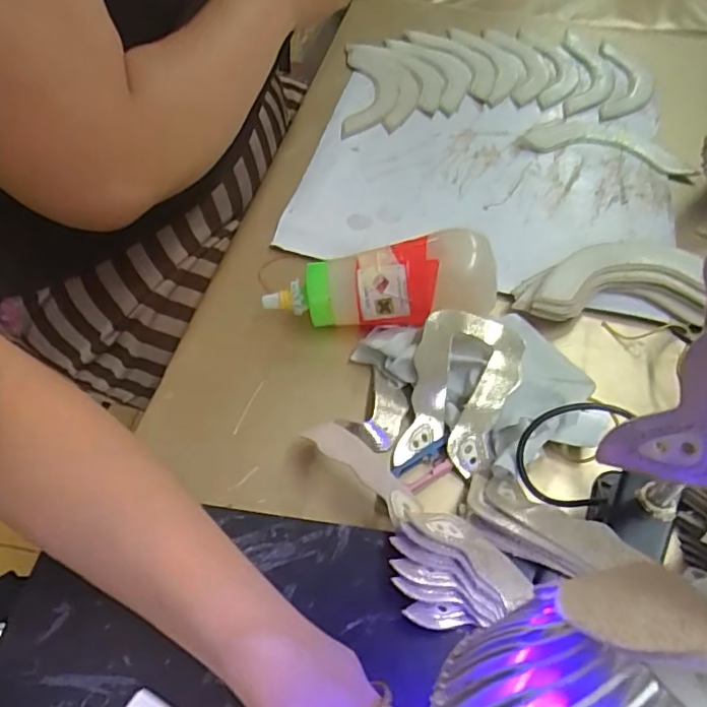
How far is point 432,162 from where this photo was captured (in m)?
0.53

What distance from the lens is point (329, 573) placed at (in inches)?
11.51

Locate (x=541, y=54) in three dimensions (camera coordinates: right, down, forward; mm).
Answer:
(215, -341, 660)

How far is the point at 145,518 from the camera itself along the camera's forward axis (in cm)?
23.5

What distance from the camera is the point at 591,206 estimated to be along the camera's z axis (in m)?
0.50

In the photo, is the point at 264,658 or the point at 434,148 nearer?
the point at 264,658

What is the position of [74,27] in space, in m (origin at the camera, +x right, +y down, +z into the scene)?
(-0.153, -0.178, 0.318)

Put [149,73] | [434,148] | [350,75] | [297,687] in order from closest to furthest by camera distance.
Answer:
[297,687] → [149,73] → [434,148] → [350,75]

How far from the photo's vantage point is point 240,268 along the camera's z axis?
17.88 inches

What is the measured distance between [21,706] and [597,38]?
0.81 meters

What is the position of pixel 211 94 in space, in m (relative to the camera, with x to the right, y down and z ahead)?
(-0.100, -0.182, 0.409)

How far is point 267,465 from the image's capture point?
0.36 m

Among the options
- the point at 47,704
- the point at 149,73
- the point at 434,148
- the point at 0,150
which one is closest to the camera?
the point at 47,704

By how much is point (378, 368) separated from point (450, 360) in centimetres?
4.9

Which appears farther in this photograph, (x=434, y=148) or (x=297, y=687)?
(x=434, y=148)

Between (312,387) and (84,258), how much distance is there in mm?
252

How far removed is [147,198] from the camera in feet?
1.25

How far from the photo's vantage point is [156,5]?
0.54 meters

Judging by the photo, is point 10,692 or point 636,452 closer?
point 636,452

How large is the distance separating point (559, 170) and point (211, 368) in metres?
0.36

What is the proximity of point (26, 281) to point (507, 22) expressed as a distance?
639 mm

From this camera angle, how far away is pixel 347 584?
11.40 inches

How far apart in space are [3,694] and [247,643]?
137 mm
